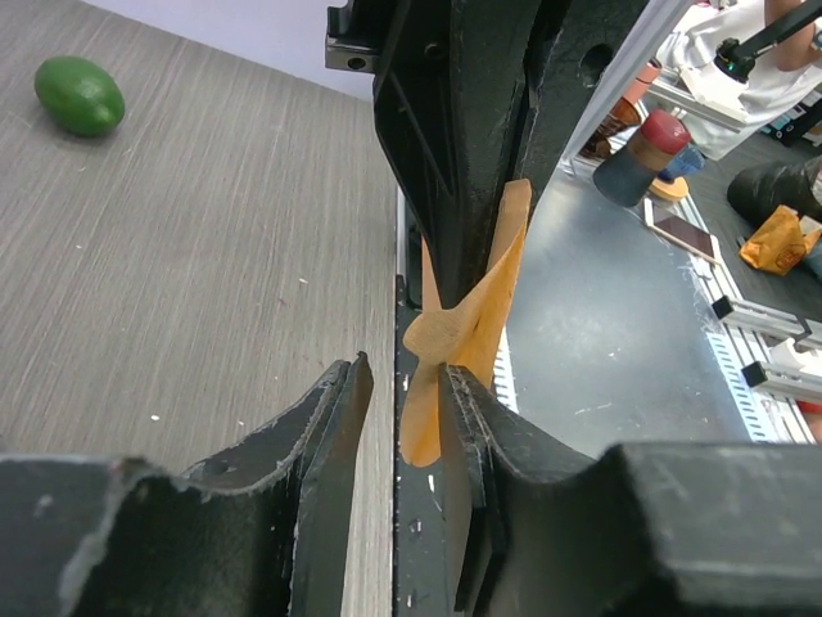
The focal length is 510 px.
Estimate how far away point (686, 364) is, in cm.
65.3
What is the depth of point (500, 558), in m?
0.062
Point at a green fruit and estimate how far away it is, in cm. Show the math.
Location: (75, 90)
Edge pixels: (54, 120), (103, 71)
Span in the image = sqrt((103 - 54)^2 + (120 - 71)^2) = 69 px
Physical span: about 6.5 cm
Distance = focal length * physical span / span in the image = 510 * 6.5 / 69 = 48.0 cm
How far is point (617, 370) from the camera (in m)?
0.596
